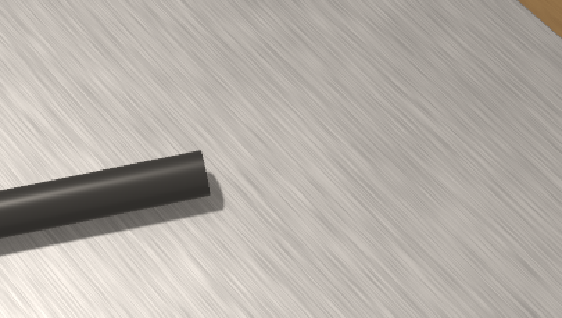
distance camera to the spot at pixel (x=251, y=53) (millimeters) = 863
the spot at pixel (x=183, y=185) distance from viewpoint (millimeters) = 790
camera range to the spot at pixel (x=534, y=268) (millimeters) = 780
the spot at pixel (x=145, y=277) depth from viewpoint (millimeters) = 783
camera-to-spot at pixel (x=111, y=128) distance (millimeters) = 837
